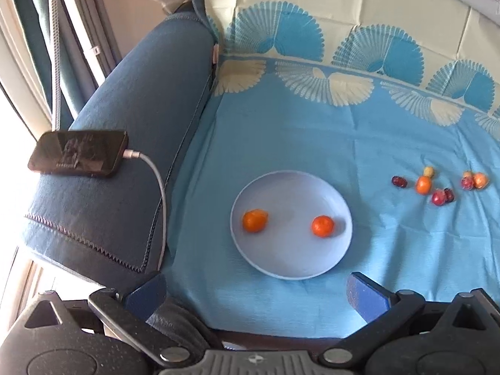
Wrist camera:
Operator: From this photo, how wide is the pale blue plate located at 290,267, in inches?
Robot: approximately 7.6 in
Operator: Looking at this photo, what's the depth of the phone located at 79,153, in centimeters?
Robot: approximately 31.2 cm
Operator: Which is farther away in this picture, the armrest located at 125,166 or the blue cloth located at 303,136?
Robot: the blue cloth
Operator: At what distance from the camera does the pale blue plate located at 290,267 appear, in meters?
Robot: approximately 0.399 m
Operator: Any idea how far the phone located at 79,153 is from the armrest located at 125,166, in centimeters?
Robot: approximately 7.2 cm
